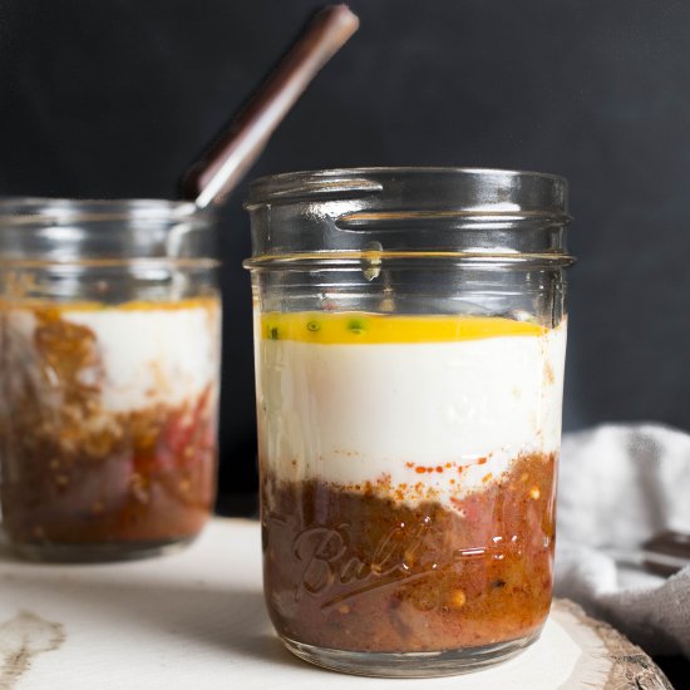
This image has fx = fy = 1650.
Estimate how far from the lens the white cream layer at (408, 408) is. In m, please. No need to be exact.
About 0.42m
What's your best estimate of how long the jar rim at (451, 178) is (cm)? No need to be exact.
About 8cm
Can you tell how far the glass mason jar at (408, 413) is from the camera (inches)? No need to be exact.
About 17in
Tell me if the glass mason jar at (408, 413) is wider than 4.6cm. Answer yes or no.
Yes
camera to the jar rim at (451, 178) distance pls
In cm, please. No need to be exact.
About 42cm
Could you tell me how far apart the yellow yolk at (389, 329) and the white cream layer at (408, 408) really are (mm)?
About 21mm
